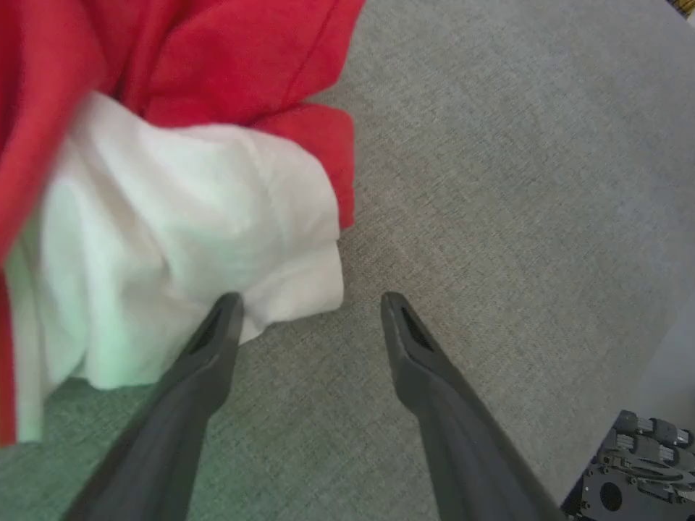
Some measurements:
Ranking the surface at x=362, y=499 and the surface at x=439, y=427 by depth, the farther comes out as the surface at x=362, y=499.
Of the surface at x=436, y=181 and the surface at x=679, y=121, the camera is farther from the surface at x=679, y=121.
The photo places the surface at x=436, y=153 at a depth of 151 mm.
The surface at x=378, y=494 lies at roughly 109 mm from the camera.
